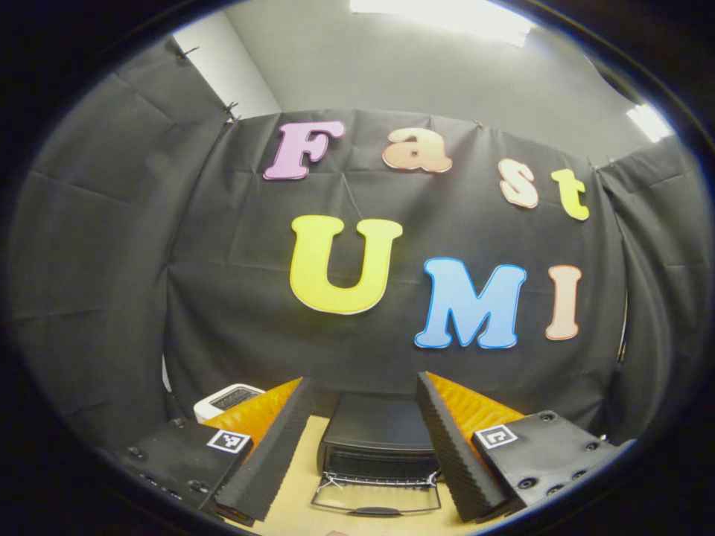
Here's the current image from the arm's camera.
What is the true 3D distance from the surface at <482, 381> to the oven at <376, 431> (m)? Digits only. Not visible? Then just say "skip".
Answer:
0.444
